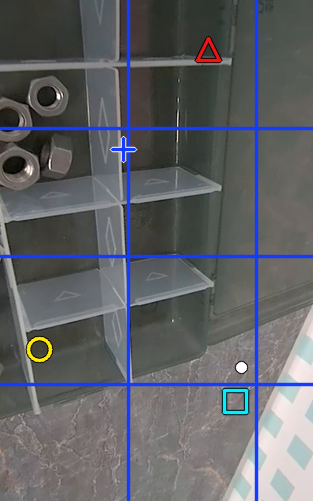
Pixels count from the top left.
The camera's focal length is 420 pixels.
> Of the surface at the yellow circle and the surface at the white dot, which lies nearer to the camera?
The surface at the yellow circle
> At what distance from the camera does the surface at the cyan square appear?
Approx. 18.5 in
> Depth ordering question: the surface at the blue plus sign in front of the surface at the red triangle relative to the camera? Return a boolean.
False
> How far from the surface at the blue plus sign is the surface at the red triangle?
Approx. 3.1 in
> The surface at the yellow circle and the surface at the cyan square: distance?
Approx. 9.5 in
